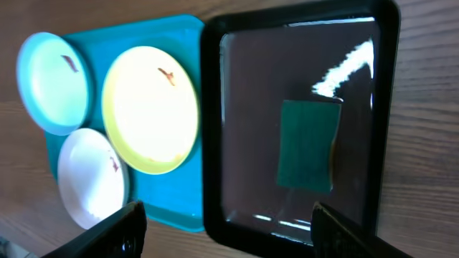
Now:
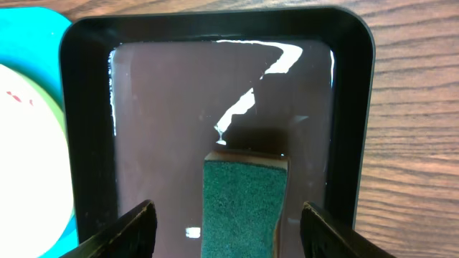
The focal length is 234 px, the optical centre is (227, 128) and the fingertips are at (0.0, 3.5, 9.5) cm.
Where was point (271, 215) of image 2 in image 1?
[327, 137]
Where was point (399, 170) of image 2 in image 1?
[436, 111]
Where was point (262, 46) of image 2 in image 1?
[326, 25]
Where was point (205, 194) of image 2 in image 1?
[282, 124]
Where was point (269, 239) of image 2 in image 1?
[325, 154]
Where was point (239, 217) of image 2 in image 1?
[305, 139]
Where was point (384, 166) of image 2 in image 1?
[422, 108]
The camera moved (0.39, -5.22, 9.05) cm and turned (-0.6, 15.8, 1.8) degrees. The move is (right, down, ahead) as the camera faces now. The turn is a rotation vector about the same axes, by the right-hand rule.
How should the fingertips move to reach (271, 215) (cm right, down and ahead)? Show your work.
Match in image 1: (327, 137)
Lens distortion: small
With the camera's turn undone = (327, 137) rotated by (0.6, -15.8, -1.8) degrees = (257, 132)
Parallax in y = 132 - 215 = -83 px
Pixels from centre = 132 - 128 = 4 px
Depth = (focal length · move down - pixels from centre · move ahead) / parallax = (234 · (-5.22) - 4 · 9.05) / (-83) = (-1221.48 - 36.2) / (-83) = -1257.68 / (-83) = 15.2 cm
Right of the camera = (x - centre x) · depth / focal length = (271 - 227) · 15.2 / 234 = 2.9 cm
Down from the camera = (y - centre y) · depth / focal length = (215 - 128) · 15.2 / 234 = 5.7 cm
From the fingertips = (right, down, depth) - fingertips = (2.9, 5.7, 15.2) - (0.0, 3.5, 9.5) = (2.9, 2.2, 5.7) cm
Would the fingertips close on that exact spot? no
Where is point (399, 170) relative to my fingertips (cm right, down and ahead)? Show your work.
Match in image 1: (436, 111)
Lens distortion: small
With the camera's turn undone = (436, 111) rotated by (0.6, -15.8, -1.8) degrees = (341, 107)
Parallax in y = 107 - 170 = -63 px
Pixels from centre = 107 - 128 = -21 px
Depth = (focal length · move down - pixels from centre · move ahead) / parallax = (234 · (-5.22) - (-21) · 9.05) / (-63) = (-1221.48 - (-190.05)) / (-63) = -1031.43 / (-63) = 16.4 cm
Right of the camera = (x - centre x) · depth / focal length = (399 - 227) · 16.4 / 234 = 12.1 cm
Down from the camera = (y - centre y) · depth / focal length = (170 - 128) · 16.4 / 234 = 2.9 cm
From the fingertips = (right, down, depth) - fingertips = (12.1, 2.9, 16.4) - (0.0, 3.5, 9.5) = (12.1, -0.6, 6.9) cm
Would the fingertips close on that exact spot? no
